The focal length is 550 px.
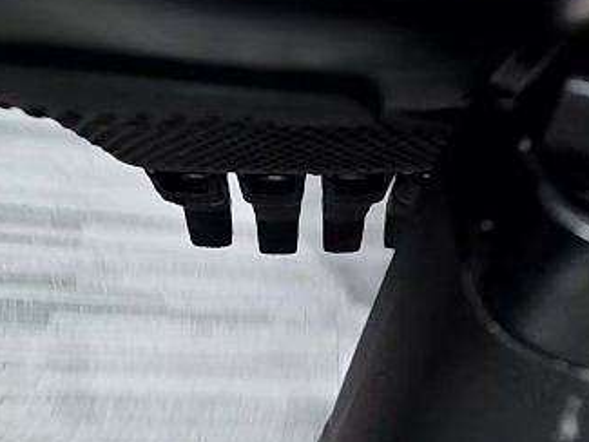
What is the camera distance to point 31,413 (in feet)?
1.80

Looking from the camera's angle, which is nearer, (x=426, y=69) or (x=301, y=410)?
(x=426, y=69)

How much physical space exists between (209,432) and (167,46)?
0.56 metres

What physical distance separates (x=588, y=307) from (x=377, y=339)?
26 millimetres

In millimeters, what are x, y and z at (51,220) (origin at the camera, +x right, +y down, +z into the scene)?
(-291, 2, 676)

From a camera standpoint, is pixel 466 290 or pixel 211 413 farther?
pixel 211 413

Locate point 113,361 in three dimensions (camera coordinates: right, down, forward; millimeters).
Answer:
(-199, 156, 591)

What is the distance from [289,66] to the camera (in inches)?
2.60

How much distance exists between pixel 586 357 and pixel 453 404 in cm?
1.4

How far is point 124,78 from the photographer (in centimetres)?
7.1

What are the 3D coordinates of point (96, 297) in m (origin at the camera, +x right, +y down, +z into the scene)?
(-0.226, 0.090, 0.629)

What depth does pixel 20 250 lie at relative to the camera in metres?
0.65

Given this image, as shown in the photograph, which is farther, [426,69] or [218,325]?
[218,325]

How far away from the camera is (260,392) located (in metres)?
0.60

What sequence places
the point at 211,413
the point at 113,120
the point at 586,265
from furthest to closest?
1. the point at 211,413
2. the point at 113,120
3. the point at 586,265

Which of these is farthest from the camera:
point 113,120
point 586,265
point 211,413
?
point 211,413

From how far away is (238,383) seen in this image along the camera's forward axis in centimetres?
60.0

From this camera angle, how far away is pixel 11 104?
0.08m

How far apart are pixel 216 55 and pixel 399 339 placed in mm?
38

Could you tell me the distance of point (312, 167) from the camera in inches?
3.89

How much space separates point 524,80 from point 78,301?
0.63 m

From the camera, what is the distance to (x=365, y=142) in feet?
0.28

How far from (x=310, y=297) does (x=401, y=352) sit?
623 mm
